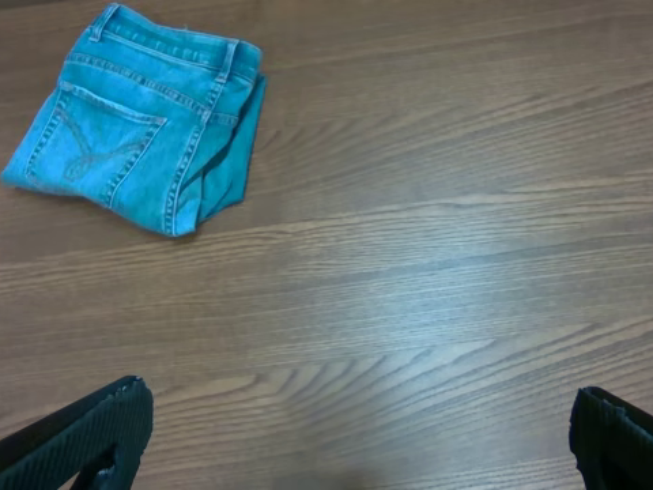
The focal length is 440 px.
depth at the spot at pixel (493, 36) (inches): 21.9
viewer distance to the spot at pixel (543, 260) (inches): 18.4
the spot at pixel (317, 305) camera range (inches): 18.9
the spot at pixel (392, 67) depth value (inches): 22.0
the spot at pixel (56, 335) camera depth (inches): 19.9
distance between the spot at pixel (317, 305) and the spot at pixel (493, 36) (inches): 16.3
